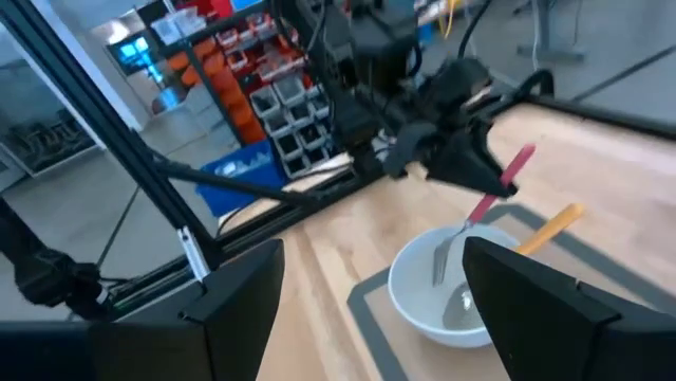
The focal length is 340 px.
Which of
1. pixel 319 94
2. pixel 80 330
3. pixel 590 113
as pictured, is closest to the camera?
pixel 80 330

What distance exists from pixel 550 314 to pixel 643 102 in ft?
8.40

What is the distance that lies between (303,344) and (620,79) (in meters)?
2.70

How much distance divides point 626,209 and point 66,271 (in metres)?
0.85

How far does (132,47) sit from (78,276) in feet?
15.87

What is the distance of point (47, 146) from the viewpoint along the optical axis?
182.37 inches

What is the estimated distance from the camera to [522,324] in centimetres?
7.7

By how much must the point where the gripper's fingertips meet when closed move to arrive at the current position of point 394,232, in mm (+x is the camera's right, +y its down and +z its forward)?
(81, 47, 458)

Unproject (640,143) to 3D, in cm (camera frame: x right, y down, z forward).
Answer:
(45.8, -7.5, 51.6)

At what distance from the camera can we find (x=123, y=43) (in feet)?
14.29

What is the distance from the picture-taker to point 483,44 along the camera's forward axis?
359.1cm

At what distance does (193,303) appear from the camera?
0.06 meters

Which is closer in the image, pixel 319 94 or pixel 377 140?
pixel 377 140

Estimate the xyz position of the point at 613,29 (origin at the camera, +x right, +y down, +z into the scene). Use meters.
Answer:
(2.235, -1.333, 2.772)

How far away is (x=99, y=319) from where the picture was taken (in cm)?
64.7

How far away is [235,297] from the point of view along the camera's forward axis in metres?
0.07

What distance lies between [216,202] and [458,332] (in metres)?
2.18

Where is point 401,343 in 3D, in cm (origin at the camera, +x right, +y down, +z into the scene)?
(7.5, 17.9, 40.7)

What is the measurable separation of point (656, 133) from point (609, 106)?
1915mm

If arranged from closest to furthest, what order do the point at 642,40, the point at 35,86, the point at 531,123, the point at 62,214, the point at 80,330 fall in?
the point at 80,330, the point at 531,123, the point at 642,40, the point at 62,214, the point at 35,86

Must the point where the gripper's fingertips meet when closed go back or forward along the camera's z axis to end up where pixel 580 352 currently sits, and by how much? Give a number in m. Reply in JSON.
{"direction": "back", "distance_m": 0.048}

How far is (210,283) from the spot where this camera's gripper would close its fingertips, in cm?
5.3

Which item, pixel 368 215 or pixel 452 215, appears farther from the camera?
pixel 368 215

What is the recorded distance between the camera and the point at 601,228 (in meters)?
0.43

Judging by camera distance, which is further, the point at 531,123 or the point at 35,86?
the point at 35,86

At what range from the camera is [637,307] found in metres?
0.06

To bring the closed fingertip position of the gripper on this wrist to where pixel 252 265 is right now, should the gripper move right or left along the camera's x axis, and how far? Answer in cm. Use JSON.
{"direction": "left", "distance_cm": 3.1}
